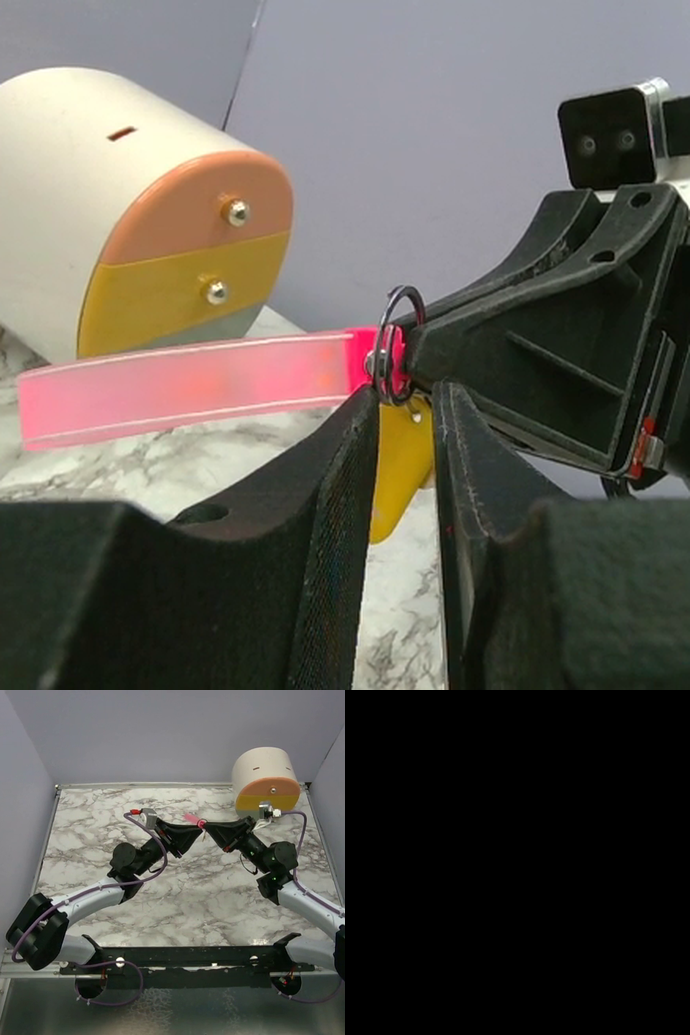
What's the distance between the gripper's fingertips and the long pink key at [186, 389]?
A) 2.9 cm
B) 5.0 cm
B
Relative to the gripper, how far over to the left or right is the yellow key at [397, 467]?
0.3 cm left
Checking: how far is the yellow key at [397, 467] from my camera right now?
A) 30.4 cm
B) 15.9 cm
B
